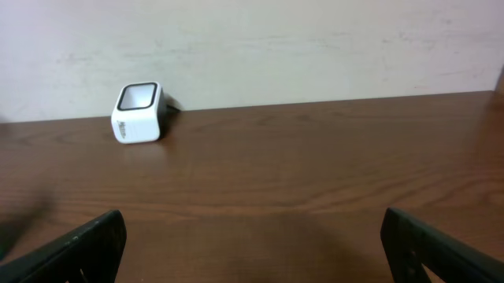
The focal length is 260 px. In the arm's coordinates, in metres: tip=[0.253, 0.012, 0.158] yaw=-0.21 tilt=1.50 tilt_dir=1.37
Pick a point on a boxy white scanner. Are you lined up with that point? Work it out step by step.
Boxy white scanner: at (138, 113)
Where the gripper would land, going straight down: below the picture
Offset right in the picture: about -0.223 m
Offset up in the picture: about 0.379 m
Picture right, in the arm's axes = (cos(yaw), sin(yaw)) = (cos(-0.21), sin(-0.21)) = (0.978, -0.208)
Picture up, in the arm's axes = (-sin(yaw), cos(yaw)) = (0.208, 0.978)
Move = offset right * picture right + offset up * picture up = -0.223 * (0.978, -0.208) + 0.379 * (0.208, 0.978) = (-0.139, 0.417) m
Goal = tip + move = (0.253, 0.012) + (-0.139, 0.417) = (0.114, 0.429) m
Distance to move = sqrt((-0.139)^2 + 0.417^2) = 0.440 m
Lined up (within 0.02 m)? 0.440 >= 0.02, so no
